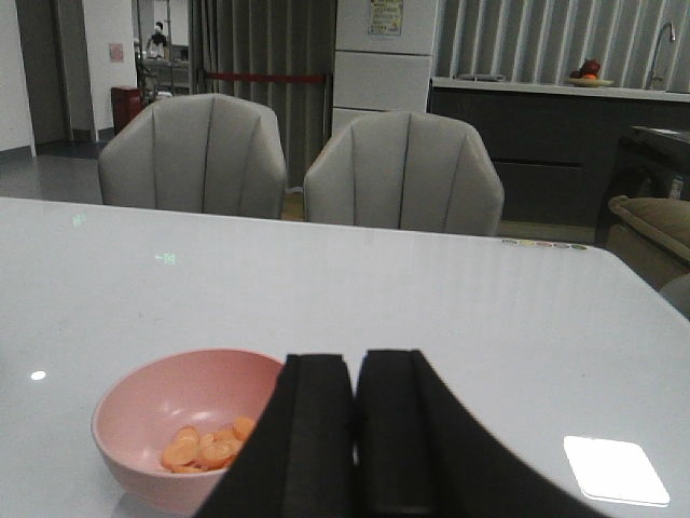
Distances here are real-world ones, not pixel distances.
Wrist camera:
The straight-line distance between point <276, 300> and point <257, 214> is 29.6 in.
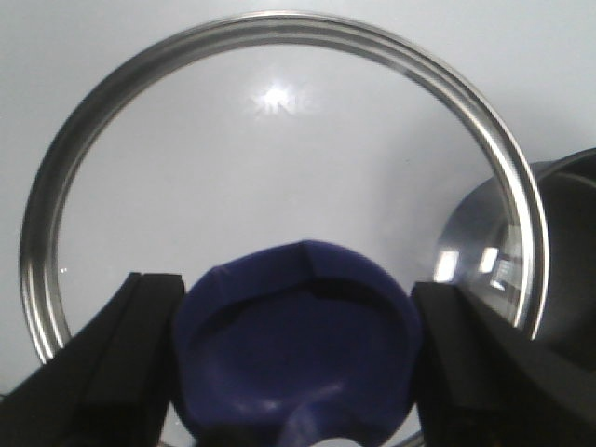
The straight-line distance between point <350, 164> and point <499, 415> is 10.0 in.
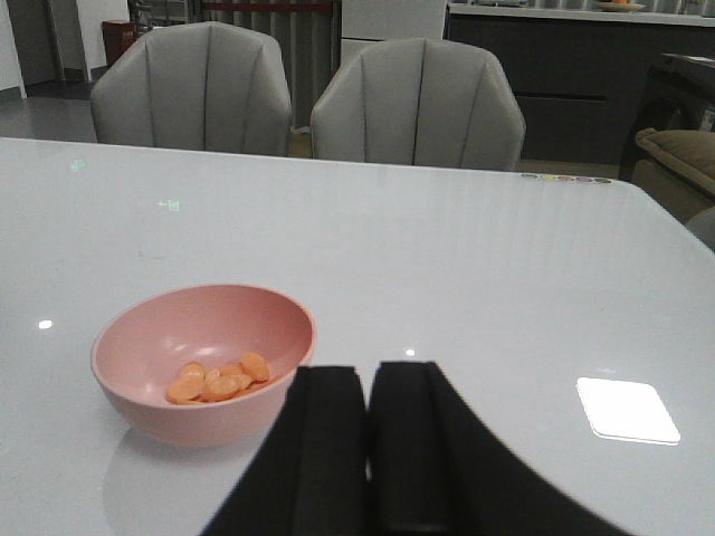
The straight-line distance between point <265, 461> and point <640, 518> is 12.0 in.
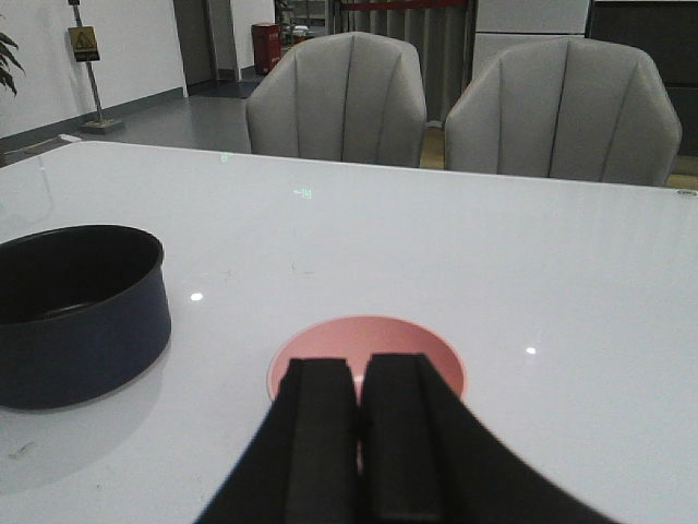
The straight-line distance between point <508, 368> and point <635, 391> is 3.8 in.
